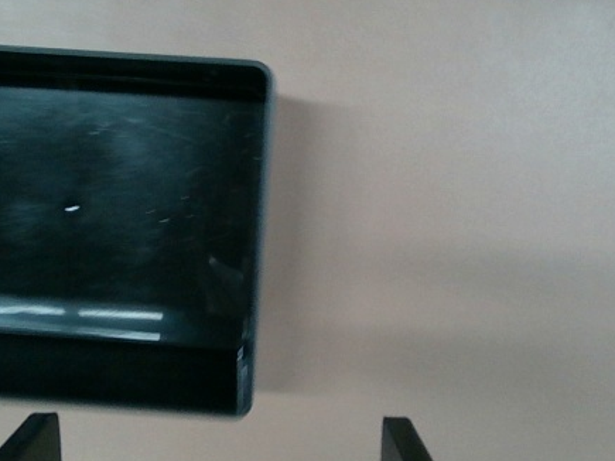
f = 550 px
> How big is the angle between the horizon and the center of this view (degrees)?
78
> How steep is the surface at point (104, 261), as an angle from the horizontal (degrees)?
0
